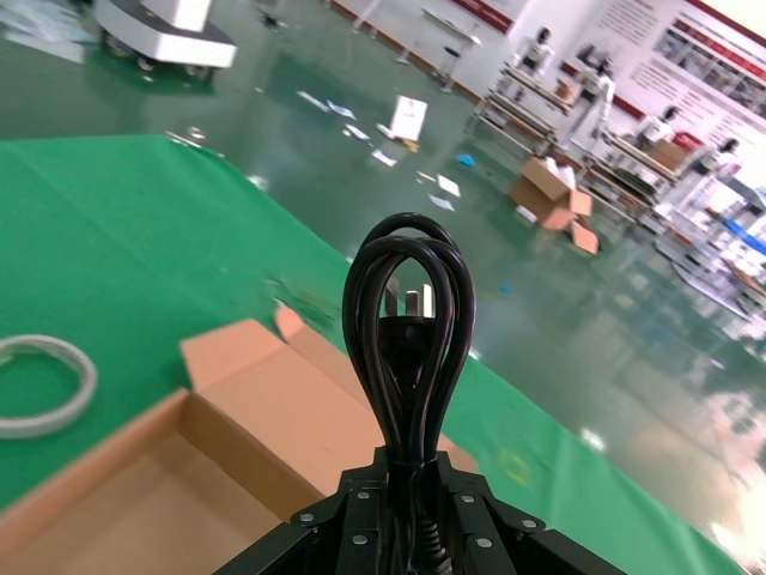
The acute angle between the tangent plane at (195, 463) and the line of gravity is 90°.
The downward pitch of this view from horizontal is 30°.
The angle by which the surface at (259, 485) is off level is 83°.
